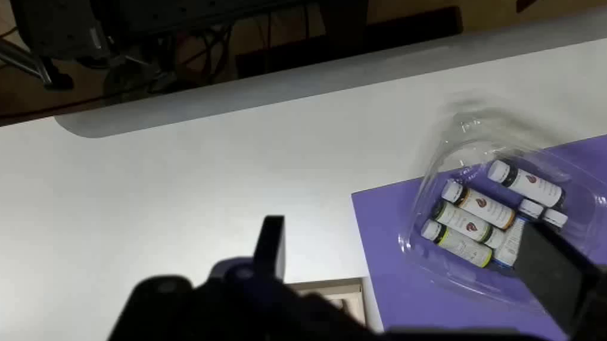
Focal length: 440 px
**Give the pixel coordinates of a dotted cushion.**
No dotted cushion visible.

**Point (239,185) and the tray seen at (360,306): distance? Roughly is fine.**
20 cm.

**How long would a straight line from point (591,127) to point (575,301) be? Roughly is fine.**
42 cm.

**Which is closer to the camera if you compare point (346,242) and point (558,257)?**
Point (558,257).

